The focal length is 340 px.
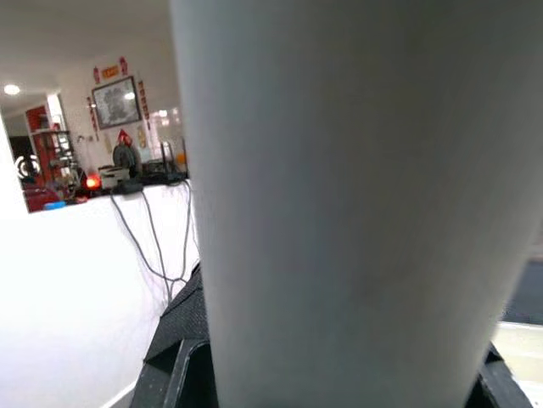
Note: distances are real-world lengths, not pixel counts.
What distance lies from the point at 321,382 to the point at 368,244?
0.025 meters

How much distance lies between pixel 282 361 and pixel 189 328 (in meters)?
0.025

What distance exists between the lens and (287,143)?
0.045m

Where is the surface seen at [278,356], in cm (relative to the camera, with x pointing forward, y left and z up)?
(5.5, -0.1, -2.5)

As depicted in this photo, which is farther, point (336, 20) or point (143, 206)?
point (143, 206)

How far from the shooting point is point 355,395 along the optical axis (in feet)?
0.187

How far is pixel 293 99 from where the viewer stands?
4.4 cm

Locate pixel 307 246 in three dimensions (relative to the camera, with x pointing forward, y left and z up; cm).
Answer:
(4.8, -0.5, -0.6)

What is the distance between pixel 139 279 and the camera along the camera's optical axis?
1.332m

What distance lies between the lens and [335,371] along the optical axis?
0.176 ft

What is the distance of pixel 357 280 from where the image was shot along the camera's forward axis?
47 millimetres

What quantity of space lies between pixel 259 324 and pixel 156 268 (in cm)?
143.3

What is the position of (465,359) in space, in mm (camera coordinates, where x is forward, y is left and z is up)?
(54, -31, -25)

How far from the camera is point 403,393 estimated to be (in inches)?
2.18

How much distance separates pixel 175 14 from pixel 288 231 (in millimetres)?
36

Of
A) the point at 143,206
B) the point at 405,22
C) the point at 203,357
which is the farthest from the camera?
the point at 143,206

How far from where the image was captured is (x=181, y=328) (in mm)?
73

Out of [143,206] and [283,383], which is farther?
[143,206]

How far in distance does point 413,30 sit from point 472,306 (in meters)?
0.039

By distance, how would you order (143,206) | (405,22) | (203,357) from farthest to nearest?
(143,206) > (203,357) > (405,22)

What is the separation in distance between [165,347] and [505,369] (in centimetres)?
6.5

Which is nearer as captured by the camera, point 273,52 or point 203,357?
point 273,52

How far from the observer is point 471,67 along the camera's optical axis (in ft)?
0.132
